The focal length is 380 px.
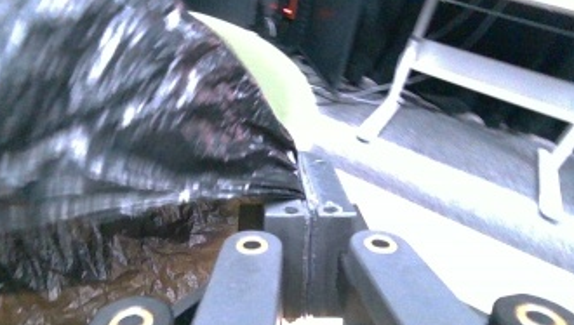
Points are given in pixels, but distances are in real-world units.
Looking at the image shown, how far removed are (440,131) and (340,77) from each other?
1.816ft

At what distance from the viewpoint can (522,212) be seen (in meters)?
1.497

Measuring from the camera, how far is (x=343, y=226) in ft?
0.274

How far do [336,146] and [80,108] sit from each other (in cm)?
158.0

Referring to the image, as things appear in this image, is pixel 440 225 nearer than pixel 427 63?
Yes

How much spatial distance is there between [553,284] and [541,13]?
1647 millimetres

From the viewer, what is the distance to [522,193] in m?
1.593

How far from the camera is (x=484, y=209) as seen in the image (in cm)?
148.0

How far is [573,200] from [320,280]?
191.9 centimetres

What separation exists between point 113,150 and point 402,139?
177.7 centimetres

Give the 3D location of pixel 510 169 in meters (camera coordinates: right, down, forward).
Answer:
(0.975, 0.030, 1.711)

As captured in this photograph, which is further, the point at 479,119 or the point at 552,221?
the point at 479,119

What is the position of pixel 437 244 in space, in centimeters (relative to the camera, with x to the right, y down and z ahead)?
(15.6, 8.5, 40.4)

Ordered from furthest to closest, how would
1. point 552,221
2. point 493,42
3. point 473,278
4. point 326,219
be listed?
point 493,42, point 552,221, point 473,278, point 326,219

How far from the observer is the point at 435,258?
38.8 centimetres

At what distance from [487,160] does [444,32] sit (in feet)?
2.074

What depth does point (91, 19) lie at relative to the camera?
0.079 metres

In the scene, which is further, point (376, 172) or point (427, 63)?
point (427, 63)

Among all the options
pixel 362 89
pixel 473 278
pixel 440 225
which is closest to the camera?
pixel 473 278

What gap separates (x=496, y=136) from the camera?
192.7cm

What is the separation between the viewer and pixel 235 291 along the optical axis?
6.1 centimetres

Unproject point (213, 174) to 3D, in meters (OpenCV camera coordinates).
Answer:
(-0.018, 0.003, 0.093)

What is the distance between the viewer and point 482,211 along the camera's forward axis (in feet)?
4.832
